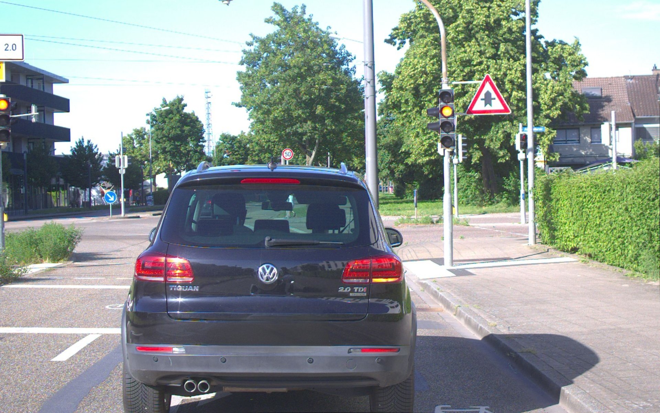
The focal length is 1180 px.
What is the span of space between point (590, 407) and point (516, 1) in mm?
46269

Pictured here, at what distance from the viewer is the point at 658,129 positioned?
2933 inches

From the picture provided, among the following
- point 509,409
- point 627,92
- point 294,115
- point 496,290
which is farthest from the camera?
point 627,92

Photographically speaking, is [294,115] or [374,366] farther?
[294,115]

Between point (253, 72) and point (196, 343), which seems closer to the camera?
point (196, 343)

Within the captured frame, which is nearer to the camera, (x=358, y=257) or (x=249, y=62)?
(x=358, y=257)

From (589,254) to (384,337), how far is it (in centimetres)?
1606

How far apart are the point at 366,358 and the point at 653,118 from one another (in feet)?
232

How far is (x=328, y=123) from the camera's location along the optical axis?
229 feet

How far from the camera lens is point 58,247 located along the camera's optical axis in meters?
23.9

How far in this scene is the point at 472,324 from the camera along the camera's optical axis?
1350cm

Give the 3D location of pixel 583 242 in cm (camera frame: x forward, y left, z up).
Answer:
(2244, -486, -75)

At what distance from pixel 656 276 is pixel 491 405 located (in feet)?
30.5

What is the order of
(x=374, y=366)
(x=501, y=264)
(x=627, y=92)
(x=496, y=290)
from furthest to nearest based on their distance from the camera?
(x=627, y=92)
(x=501, y=264)
(x=496, y=290)
(x=374, y=366)

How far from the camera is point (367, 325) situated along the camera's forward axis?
6.84 m

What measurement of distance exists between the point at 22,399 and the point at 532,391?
3.80m

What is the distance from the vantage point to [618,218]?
1917cm

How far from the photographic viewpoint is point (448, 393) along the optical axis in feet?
29.4

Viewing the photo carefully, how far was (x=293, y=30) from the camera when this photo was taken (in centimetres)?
7060

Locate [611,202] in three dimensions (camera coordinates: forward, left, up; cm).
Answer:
(1966, -474, -1)

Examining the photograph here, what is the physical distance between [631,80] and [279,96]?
78.8 ft

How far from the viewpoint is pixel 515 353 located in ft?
34.5

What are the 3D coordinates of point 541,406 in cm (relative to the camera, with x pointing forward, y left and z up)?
(839, -152, -144)
